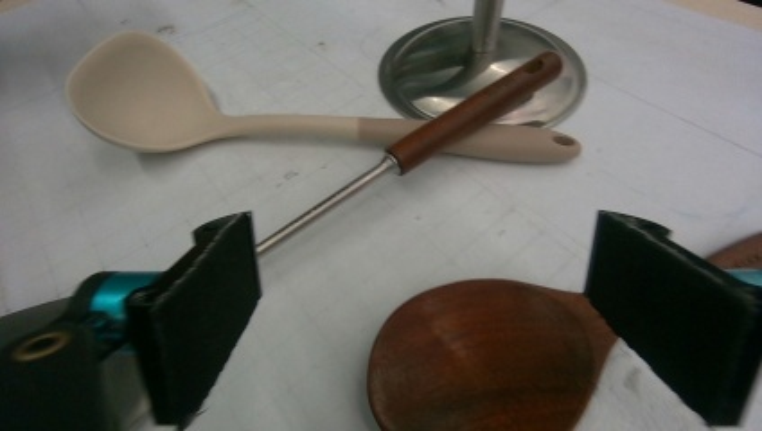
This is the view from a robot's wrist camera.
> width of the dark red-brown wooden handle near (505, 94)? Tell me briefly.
Maybe 17mm.
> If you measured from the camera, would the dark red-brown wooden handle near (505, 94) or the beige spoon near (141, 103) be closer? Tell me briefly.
The dark red-brown wooden handle.
